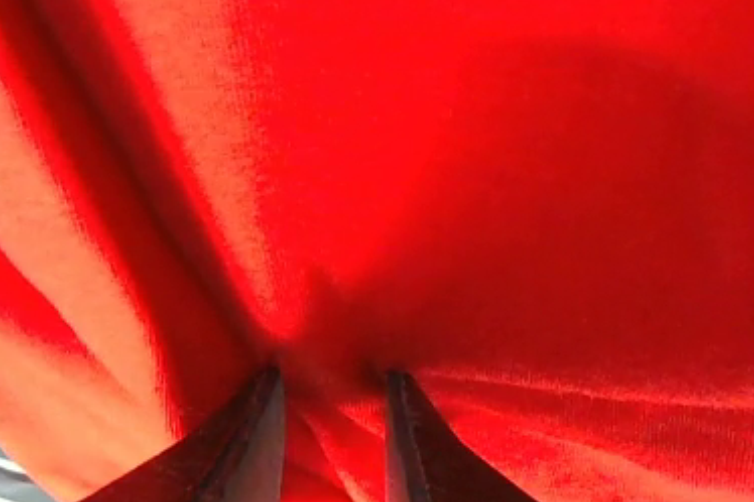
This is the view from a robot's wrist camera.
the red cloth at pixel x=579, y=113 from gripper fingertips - 7.5 cm
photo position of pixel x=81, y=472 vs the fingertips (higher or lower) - lower
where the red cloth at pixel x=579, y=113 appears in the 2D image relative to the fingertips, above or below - above
